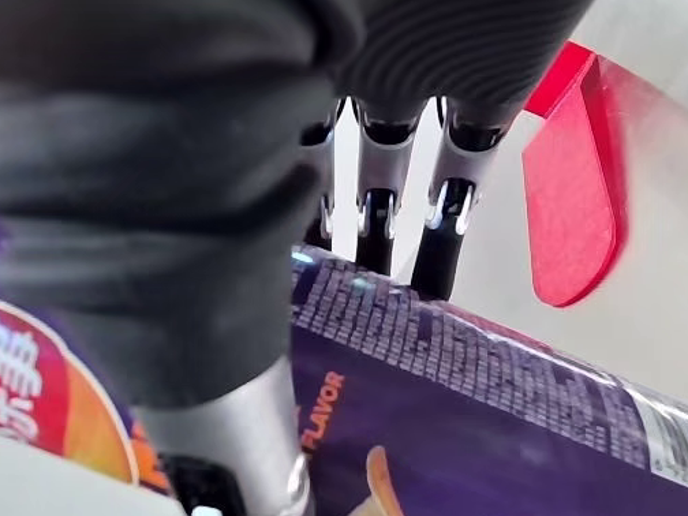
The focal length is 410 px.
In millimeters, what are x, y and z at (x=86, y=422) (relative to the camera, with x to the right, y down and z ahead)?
(-54, 35, 80)

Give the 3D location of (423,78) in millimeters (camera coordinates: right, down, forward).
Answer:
(14, -31, 76)

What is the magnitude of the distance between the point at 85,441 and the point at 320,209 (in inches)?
3.24

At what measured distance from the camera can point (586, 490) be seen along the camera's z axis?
8.3 centimetres

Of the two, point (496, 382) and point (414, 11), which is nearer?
point (414, 11)

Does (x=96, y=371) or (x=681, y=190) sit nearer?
(x=96, y=371)

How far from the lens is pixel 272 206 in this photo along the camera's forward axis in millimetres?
54

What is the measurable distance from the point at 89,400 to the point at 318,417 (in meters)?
0.048

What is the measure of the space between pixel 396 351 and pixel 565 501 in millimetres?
44

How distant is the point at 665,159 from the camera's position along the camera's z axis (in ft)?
0.692

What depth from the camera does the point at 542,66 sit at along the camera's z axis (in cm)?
8.0

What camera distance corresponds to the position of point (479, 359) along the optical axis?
0.095 m

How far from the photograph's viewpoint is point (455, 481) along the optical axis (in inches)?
3.11

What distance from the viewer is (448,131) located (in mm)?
121

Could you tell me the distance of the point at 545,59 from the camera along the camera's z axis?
0.255 ft

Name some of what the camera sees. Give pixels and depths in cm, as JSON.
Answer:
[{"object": "can", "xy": [486, 410], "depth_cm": 8.5}]

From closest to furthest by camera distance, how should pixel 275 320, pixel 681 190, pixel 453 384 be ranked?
pixel 275 320, pixel 453 384, pixel 681 190

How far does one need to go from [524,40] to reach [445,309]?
65 millimetres
